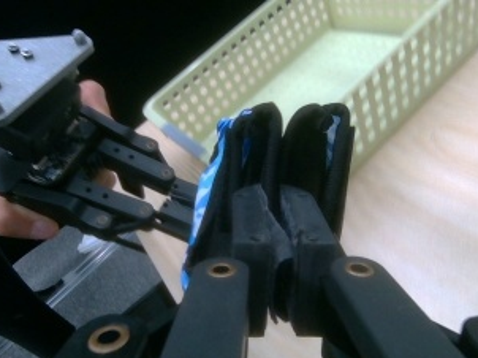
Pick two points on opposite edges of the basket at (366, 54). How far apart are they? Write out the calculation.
Actual size ≈ 27.2 cm
Opposite edges: (166, 84), (440, 84)
Size in the image = 440 - 166 = 274 px
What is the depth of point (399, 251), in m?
0.240
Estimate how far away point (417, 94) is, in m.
0.296
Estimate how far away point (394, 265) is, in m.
0.236
